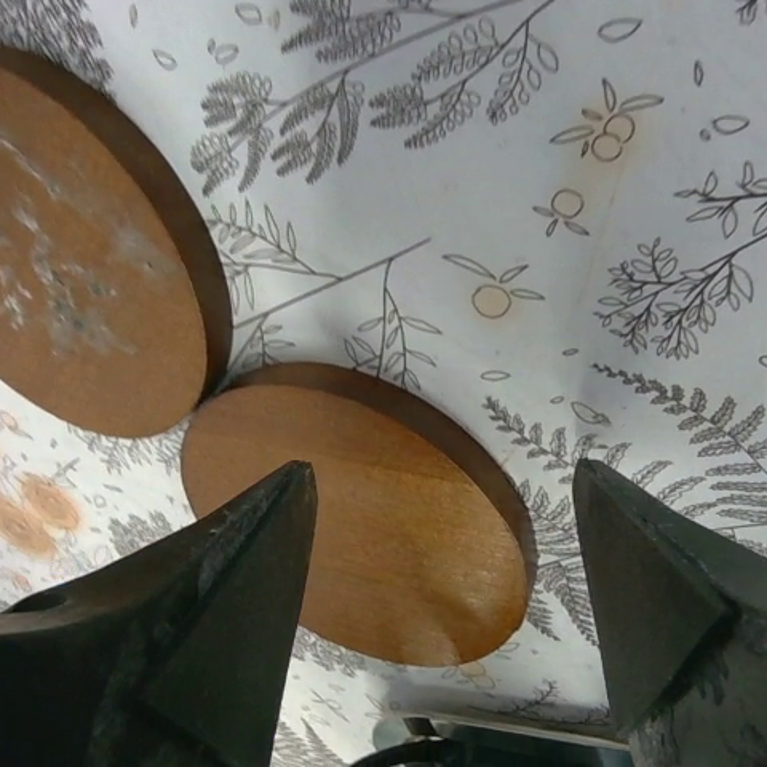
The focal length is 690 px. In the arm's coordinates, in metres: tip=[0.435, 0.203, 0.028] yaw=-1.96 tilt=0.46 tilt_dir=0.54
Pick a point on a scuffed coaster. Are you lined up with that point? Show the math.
Scuffed coaster: at (37, 238)
Spot straight below the gripper: (481, 415)
Offset right in the picture ≈ -0.115 m
Offset up in the picture ≈ 0.034 m
Picture right, in the arm's axes = (cos(yaw), sin(yaw)) = (cos(-1.96), sin(-1.96)) = (-0.379, -0.925)
Picture up, in the arm's axes = (-sin(yaw), cos(yaw)) = (0.925, -0.379)
Move = offset right * picture right + offset up * picture up = -0.115 * (-0.379, -0.925) + 0.034 * (0.925, -0.379) = (0.075, 0.093) m
Target = tip + move = (0.435, 0.203) + (0.075, 0.093) = (0.510, 0.296) m
Length of the move = sqrt(0.075^2 + 0.093^2) = 0.119 m
Lined up (within 0.02 m)? 0.119 >= 0.02, so no
